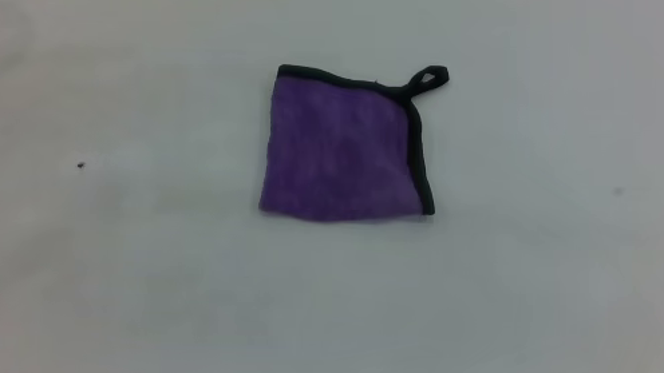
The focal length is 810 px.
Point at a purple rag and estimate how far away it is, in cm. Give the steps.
Pixel: (346, 155)
Endpoints: (270, 143), (421, 144)
Size in the image = √((421 - 270)² + (144 - 143)²) = 151 px
True size ≈ 10.6 cm
Distance from the camera = focal length × true size / size in the image = 810 × 10.6 / 151 = 56.9 cm
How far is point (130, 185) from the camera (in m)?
0.559
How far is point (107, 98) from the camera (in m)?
0.597
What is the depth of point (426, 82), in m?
0.604
